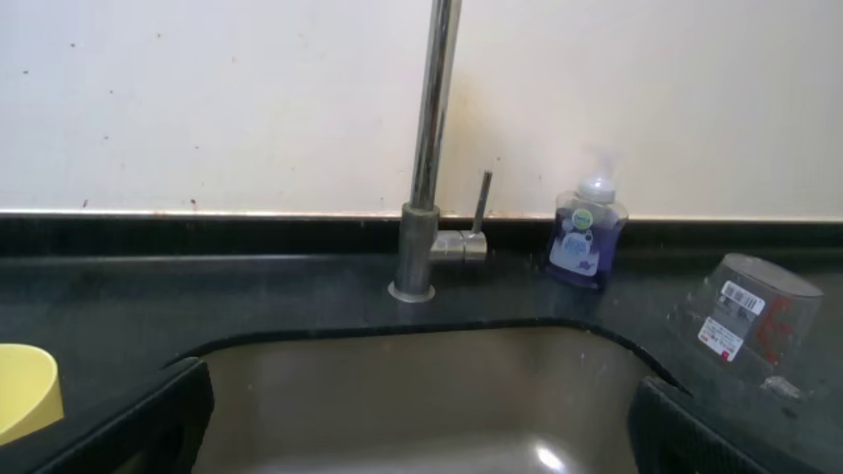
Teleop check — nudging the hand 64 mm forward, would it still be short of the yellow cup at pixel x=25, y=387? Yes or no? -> Yes
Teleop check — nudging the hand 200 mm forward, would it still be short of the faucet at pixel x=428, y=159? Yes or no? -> Yes
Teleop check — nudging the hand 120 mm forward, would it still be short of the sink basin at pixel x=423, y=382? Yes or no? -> Yes
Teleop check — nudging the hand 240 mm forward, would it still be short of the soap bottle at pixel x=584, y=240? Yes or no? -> Yes
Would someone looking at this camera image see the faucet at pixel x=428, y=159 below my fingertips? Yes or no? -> No
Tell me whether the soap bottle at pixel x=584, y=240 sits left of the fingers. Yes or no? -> No
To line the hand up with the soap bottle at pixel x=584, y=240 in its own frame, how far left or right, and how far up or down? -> 182 mm to the right, then 160 mm down
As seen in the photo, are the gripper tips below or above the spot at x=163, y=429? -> Above
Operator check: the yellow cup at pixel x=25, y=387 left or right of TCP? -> Left
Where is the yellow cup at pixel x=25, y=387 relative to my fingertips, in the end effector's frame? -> 206 mm to the left, then 98 mm down, then 83 mm forward
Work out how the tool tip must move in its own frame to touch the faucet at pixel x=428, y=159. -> 2 mm to the right, then 46 mm down, then 303 mm forward
